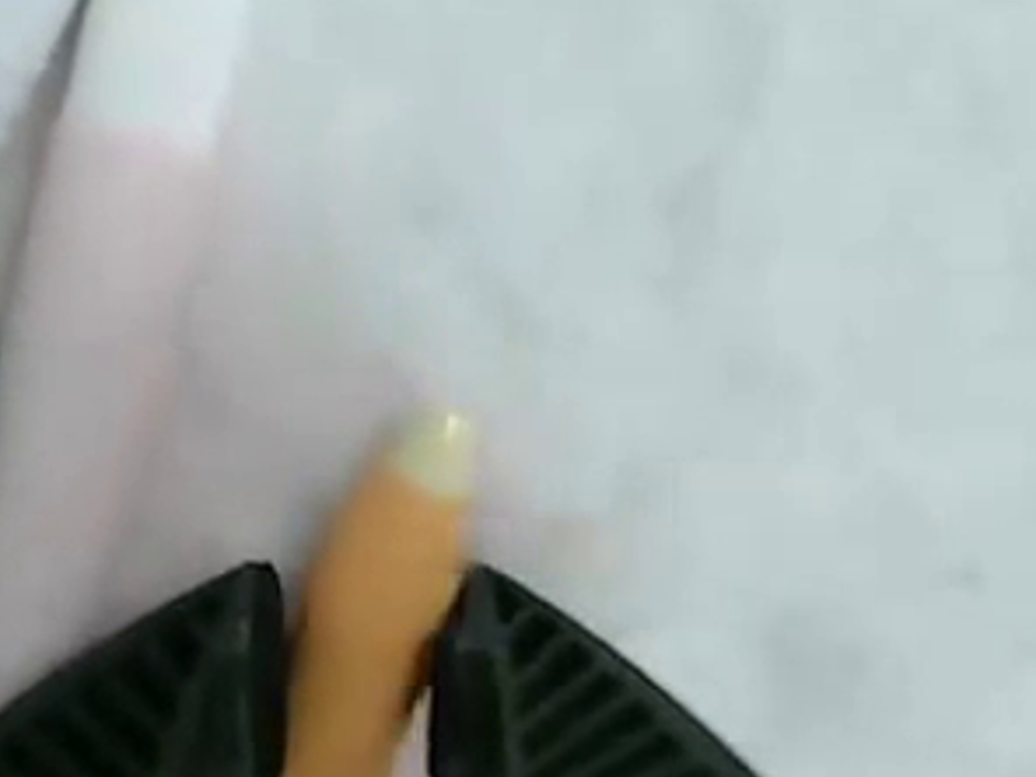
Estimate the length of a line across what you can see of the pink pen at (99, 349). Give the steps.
Actual size ~ 1.6 cm
Endpoints: (0, 327), (178, 367)
Size in the image = sqrt((178 - 0)**2 + (367 - 327)**2) = 182 px
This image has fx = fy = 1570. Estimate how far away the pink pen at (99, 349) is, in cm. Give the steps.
Depth = focal length * actual size / size in the image = 1570 * 1.6 / 182 = 13.8 cm
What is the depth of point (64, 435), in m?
0.135
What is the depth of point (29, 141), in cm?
13.7
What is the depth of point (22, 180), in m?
0.138
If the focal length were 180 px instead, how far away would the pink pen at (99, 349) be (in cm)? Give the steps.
Depth = focal length * actual size / size in the image = 180 * 1.6 / 182 = 1.6 cm
